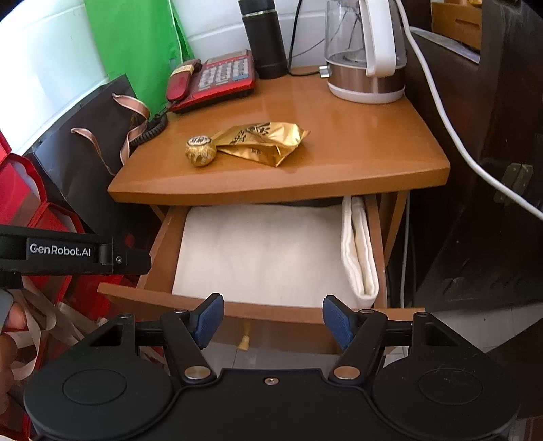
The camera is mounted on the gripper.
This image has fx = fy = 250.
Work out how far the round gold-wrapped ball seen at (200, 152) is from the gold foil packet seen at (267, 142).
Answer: 7.9 cm.
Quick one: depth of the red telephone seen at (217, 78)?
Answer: 41.0 cm.
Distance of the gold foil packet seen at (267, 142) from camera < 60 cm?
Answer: Yes.
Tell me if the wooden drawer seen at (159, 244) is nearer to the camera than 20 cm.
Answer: No.
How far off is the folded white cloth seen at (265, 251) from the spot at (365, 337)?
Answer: 31.7 cm.
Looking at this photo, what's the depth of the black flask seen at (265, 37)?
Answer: 39.0 cm.
